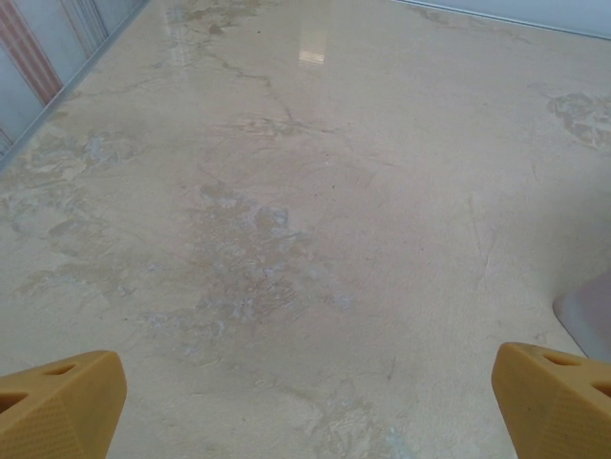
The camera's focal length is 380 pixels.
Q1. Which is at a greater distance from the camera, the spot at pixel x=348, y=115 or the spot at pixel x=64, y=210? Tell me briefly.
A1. Farther: the spot at pixel x=348, y=115

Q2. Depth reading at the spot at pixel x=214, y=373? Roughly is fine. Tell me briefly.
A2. Its depth is about 221 millimeters.

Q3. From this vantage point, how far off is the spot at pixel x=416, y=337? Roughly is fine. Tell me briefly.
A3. 241 millimeters.

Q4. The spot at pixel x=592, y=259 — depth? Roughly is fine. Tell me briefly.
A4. It's roughly 282 millimeters from the lens.

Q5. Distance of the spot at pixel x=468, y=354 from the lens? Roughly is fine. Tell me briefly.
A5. The depth is 238 millimeters.

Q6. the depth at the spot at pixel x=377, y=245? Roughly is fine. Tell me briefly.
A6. It's about 275 millimeters away.

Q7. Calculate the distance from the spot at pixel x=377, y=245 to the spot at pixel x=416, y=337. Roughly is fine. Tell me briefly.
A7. Around 70 millimeters, point to point.

